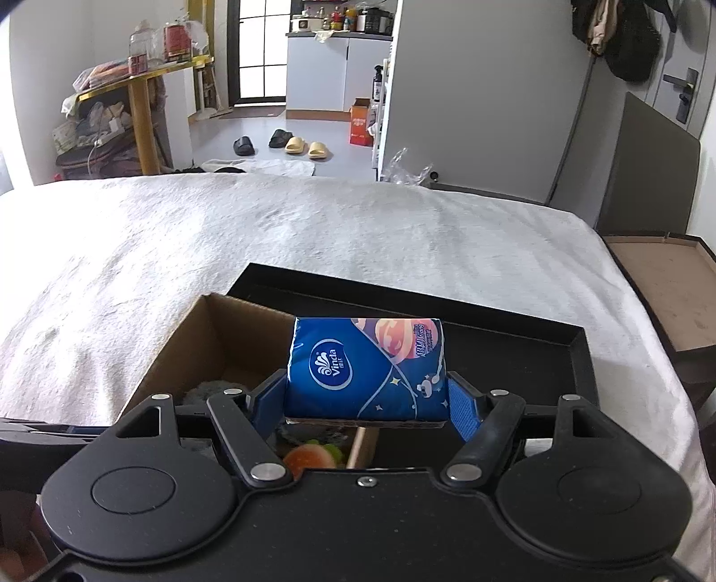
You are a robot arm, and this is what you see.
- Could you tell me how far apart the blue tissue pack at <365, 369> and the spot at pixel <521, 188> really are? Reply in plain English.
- Estimated: 167 centimetres.
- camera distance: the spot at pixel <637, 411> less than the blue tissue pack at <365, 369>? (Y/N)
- N
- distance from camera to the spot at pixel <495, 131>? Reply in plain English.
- 130 centimetres.
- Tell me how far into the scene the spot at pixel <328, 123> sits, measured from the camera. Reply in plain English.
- Looks like 226 centimetres.
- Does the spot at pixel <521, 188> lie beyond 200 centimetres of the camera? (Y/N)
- N
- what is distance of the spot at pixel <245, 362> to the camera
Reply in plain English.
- Around 27 centimetres.
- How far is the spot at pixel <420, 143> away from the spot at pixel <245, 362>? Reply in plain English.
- ~137 centimetres
